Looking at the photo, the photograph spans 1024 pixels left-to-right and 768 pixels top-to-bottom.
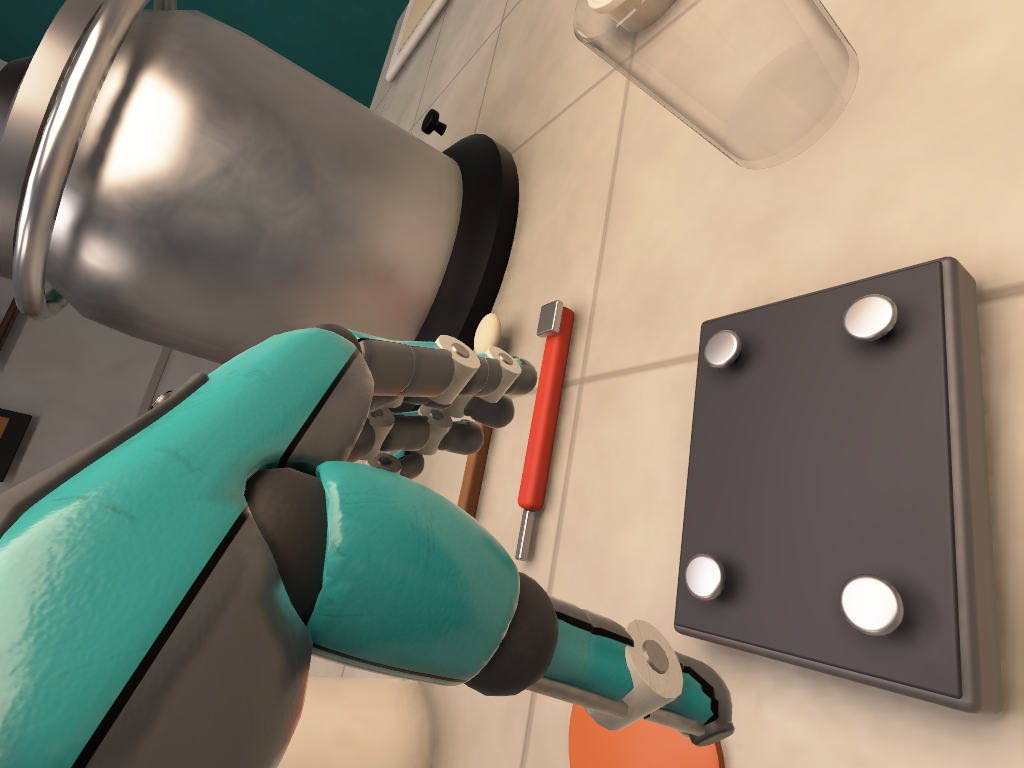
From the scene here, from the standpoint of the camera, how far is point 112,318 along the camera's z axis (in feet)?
1.960

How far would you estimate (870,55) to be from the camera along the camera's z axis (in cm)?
33.8

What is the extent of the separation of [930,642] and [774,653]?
0.063 m

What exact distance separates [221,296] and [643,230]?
0.426 meters

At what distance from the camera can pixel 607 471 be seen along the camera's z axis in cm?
40.8

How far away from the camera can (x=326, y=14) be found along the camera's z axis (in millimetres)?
2129

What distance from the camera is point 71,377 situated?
3.930m

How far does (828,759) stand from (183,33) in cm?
73.7

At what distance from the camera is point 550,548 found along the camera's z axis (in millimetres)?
432

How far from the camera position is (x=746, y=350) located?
306mm

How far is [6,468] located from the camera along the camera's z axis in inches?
141.87

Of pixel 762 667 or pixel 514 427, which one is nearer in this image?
pixel 762 667

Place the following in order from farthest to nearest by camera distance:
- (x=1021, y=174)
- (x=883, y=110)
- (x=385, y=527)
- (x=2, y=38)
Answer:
1. (x=2, y=38)
2. (x=883, y=110)
3. (x=1021, y=174)
4. (x=385, y=527)

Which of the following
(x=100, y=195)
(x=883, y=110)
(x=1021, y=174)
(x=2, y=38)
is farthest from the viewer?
(x=2, y=38)

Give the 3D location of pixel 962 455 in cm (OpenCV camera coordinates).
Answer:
(17.4, 2.8, 21.6)

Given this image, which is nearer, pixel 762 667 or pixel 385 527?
pixel 385 527

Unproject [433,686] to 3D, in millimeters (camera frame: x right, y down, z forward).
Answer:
(-70, 270, 500)

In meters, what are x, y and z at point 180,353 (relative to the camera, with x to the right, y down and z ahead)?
(-2.532, -0.233, 4.274)

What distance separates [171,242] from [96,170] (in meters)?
0.080

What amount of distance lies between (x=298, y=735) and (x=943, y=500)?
441 millimetres

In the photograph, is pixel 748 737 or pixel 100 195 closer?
pixel 748 737

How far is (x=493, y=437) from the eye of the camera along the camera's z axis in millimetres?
551

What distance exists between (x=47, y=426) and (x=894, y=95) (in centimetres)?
489.3
